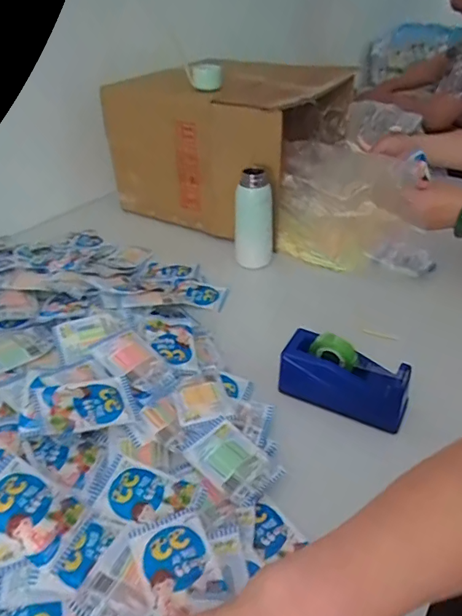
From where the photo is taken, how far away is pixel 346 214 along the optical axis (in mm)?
842

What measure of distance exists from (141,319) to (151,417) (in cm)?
15.7

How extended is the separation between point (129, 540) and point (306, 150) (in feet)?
2.277

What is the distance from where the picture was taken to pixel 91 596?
0.396 metres

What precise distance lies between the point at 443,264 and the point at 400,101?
3.774 feet

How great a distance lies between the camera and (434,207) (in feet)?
2.534

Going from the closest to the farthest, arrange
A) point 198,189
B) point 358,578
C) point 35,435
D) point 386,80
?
1. point 358,578
2. point 35,435
3. point 198,189
4. point 386,80

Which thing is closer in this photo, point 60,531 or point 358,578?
point 358,578

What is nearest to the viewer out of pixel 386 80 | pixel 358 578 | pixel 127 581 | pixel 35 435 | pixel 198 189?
pixel 358 578

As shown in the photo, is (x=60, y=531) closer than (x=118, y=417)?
Yes

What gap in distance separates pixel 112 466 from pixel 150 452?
0.041 metres

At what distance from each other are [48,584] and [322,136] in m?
0.952

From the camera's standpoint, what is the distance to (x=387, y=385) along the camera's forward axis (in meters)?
0.547

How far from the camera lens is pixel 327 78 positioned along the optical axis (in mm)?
960

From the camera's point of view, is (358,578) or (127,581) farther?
(127,581)

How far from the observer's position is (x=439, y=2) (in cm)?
145.9

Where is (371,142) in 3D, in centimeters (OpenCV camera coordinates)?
(28.8, -33.7, 97.0)

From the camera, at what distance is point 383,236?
82.6 cm

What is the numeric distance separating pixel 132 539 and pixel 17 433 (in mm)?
158

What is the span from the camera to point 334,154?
855mm

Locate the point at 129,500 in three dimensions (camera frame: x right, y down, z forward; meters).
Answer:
(-0.099, 0.188, 0.466)

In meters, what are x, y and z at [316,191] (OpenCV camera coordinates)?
(0.150, -0.204, 0.832)

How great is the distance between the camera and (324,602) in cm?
27.7
